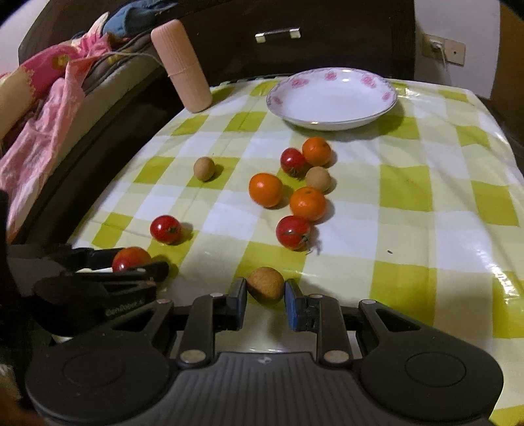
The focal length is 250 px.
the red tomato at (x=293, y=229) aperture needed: 0.029 m
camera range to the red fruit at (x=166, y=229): 0.230 m
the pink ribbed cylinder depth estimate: 0.300 m
